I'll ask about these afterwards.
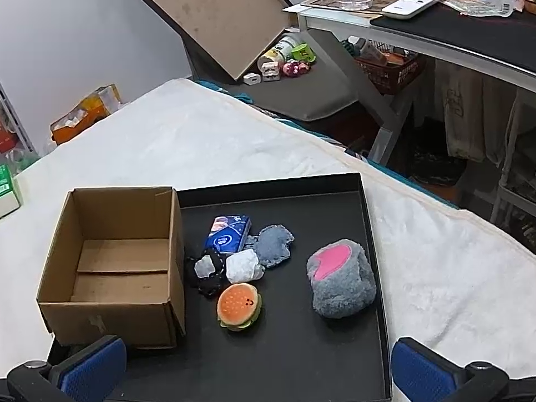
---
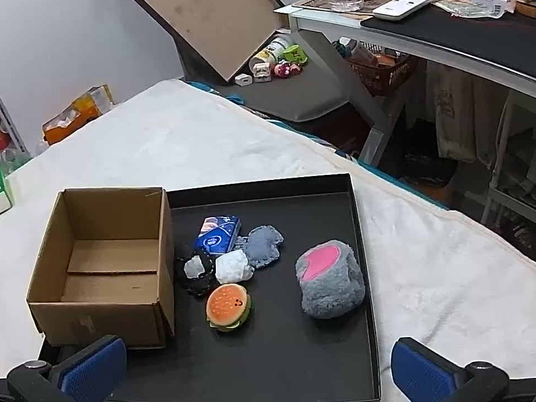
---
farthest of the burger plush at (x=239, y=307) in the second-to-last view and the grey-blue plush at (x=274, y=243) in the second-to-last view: The grey-blue plush.
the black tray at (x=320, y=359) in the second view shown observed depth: 40.4 cm.
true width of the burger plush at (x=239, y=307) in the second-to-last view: 4.9 cm.
